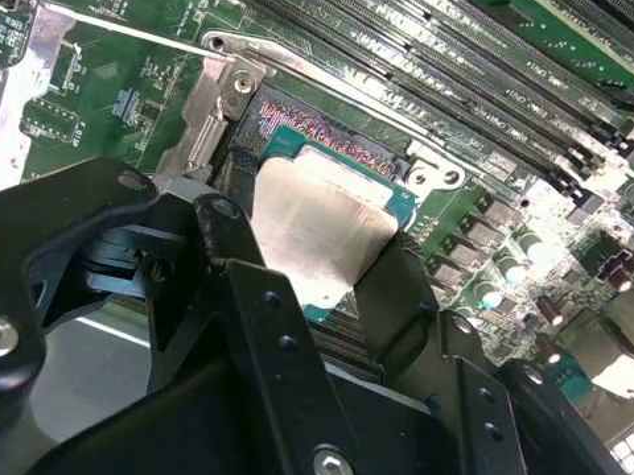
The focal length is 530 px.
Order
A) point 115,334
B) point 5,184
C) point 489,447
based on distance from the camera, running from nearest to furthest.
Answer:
point 489,447 → point 5,184 → point 115,334

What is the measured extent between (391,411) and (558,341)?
17.6cm

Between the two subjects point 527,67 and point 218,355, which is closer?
point 218,355

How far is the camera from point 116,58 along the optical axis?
0.163 meters

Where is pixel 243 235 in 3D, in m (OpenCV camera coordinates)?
(-0.015, 0.000, 0.105)

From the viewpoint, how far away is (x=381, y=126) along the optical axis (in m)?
0.180

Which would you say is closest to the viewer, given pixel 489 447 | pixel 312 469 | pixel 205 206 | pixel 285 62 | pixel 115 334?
pixel 312 469

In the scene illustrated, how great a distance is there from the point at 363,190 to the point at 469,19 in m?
0.068

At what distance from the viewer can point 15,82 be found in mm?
118

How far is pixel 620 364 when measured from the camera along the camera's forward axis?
0.209 meters

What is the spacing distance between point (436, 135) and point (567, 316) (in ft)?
0.354

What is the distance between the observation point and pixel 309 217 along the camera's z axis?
14.3cm

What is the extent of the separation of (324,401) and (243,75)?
11.9cm

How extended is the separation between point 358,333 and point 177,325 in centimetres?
13.7

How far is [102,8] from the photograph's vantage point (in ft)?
0.510

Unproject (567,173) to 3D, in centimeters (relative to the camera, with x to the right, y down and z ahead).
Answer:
(8.8, -2.2, 19.0)

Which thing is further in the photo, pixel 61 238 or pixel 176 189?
pixel 176 189

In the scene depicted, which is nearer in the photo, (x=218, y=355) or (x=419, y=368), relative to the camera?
(x=218, y=355)

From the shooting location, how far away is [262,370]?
0.070 meters

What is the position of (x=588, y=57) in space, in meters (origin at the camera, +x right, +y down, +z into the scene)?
(0.076, -0.051, 0.152)

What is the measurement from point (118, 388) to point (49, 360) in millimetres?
27

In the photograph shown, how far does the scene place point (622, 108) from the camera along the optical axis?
0.178m

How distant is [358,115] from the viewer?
177 mm
